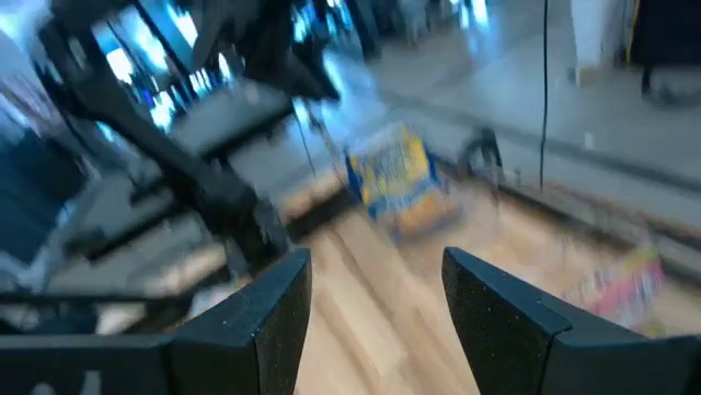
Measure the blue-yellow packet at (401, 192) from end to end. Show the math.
Real size ≈ 17.7 cm
Endpoints: (372, 139), (423, 232)
Size in the image = √((423 − 372)² + (232 − 139)²) = 106 px
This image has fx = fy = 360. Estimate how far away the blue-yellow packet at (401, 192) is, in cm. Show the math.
Depth = focal length × real size ÷ size in the image = 360 × 17.7 ÷ 106 = 60.1 cm
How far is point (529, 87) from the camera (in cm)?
245.4
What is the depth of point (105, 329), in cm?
68.1
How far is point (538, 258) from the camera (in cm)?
43.6
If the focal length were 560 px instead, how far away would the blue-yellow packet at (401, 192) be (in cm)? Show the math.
Depth = focal length × real size ÷ size in the image = 560 × 17.7 ÷ 106 = 93.5 cm
